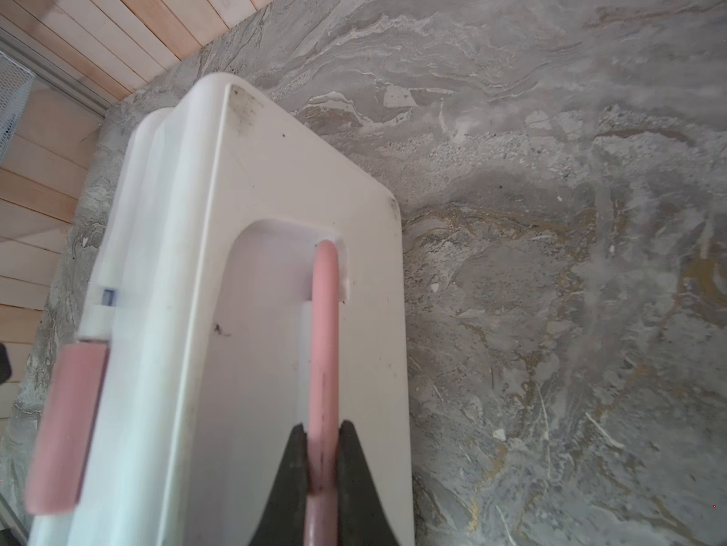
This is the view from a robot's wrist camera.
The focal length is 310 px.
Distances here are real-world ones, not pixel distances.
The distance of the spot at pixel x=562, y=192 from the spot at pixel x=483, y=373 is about 0.112 metres.
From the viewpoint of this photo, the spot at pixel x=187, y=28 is 0.470 metres away.
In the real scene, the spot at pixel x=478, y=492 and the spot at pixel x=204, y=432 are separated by 0.164 metres, point to point.
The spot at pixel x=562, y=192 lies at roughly 0.204 metres from the camera.
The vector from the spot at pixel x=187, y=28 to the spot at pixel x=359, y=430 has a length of 0.639 metres.
